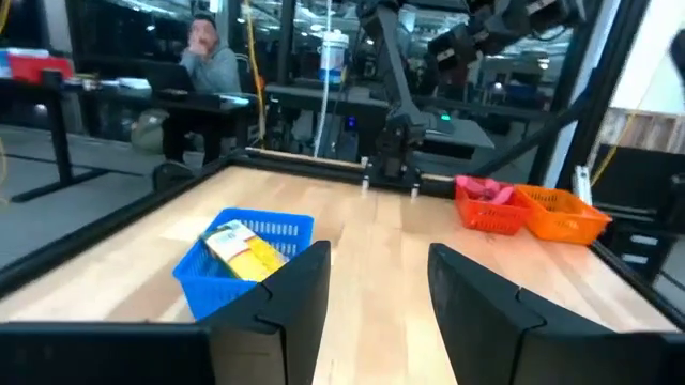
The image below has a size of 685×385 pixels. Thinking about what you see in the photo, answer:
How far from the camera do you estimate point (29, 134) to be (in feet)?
12.085

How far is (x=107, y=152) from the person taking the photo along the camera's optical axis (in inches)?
137.86

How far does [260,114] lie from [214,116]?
31.3cm

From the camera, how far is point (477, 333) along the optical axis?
7.4cm

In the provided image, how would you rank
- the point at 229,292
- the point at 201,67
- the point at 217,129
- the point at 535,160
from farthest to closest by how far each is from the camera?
the point at 535,160
the point at 217,129
the point at 201,67
the point at 229,292

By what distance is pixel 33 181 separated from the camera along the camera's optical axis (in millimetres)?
2625

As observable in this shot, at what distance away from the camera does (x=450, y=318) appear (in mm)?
88

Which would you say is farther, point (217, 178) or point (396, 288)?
point (217, 178)

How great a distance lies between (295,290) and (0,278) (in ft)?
1.349

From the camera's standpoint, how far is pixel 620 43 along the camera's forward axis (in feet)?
1.984

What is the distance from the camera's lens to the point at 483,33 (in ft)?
1.648

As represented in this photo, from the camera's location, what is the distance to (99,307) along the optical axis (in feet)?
1.077

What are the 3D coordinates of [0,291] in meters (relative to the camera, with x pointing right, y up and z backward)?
(-0.325, -0.090, -0.323)

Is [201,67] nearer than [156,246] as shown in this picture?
No

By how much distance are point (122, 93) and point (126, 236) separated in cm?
209.2

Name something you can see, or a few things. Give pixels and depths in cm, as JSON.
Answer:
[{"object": "person", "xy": [210, 62], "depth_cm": 219.1}]

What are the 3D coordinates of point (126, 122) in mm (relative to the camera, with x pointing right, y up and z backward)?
(-2393, 804, -3755)

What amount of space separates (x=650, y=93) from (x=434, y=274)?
3.757 meters
